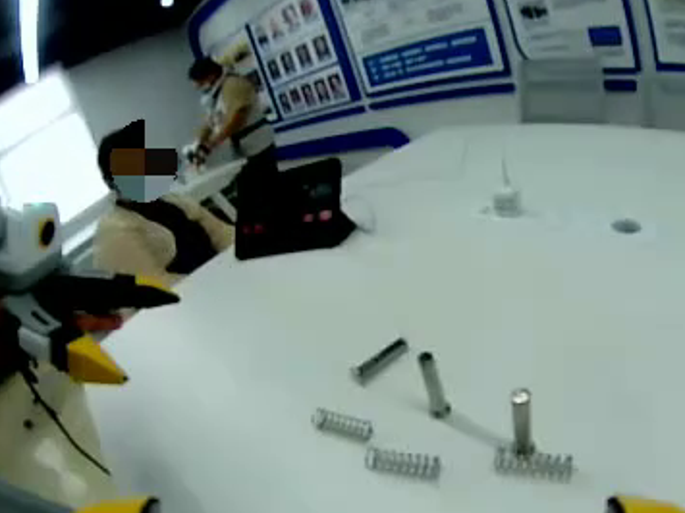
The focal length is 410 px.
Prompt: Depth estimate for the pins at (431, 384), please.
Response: That's 26.7 cm.

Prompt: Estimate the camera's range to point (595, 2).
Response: About 142.2 cm from the camera.

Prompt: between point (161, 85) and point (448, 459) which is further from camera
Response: My answer is point (161, 85).

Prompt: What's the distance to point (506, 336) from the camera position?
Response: Its depth is about 33.1 cm.

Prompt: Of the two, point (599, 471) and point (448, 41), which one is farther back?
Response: Point (448, 41).

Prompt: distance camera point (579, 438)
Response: Roughly 21.5 cm from the viewpoint.

